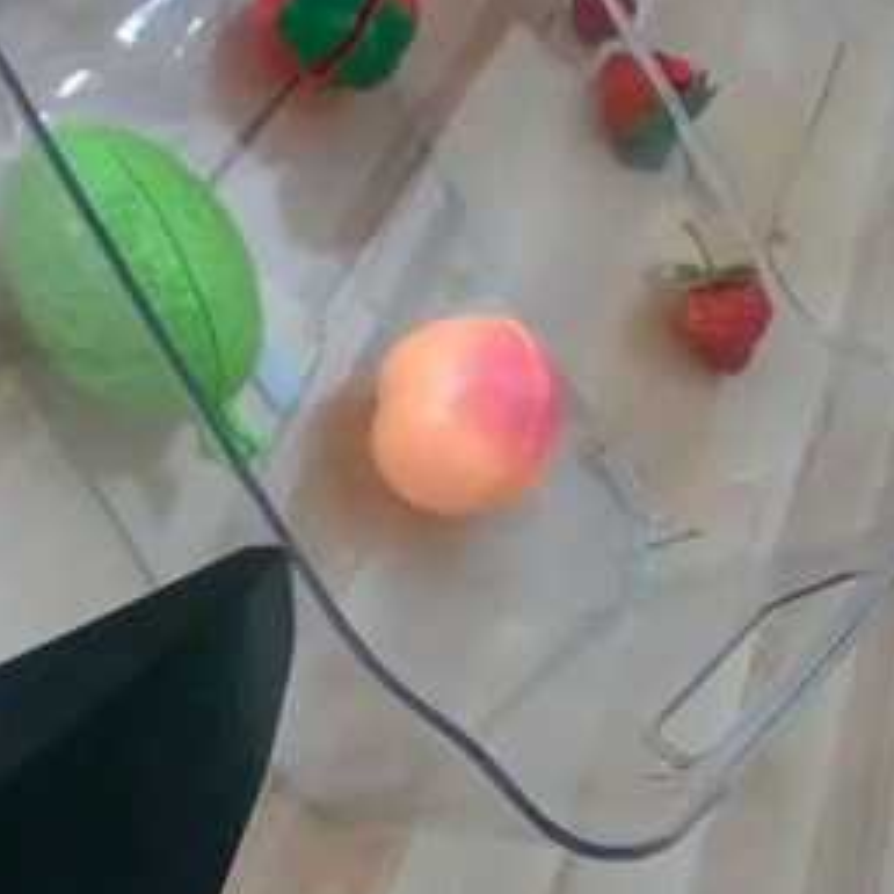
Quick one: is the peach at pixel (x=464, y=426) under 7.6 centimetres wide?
Yes.
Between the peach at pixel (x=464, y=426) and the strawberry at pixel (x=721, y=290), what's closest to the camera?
peach
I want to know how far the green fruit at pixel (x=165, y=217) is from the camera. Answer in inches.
9.7
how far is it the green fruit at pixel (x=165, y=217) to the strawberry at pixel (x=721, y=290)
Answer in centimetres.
20.8
